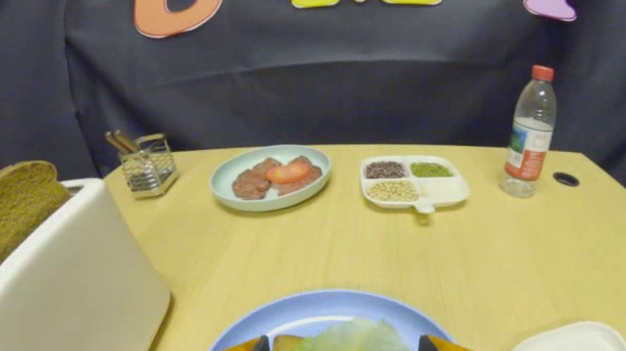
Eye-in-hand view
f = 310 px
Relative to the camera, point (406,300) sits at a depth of 10 in.
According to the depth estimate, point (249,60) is 28 in from the camera.
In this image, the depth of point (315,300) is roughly 10 in.
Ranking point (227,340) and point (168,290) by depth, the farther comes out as point (168,290).
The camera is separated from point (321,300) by 10 in.
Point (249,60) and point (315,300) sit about 27 in from each other.
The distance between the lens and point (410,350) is 8 in.
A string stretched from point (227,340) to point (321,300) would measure 4 in.
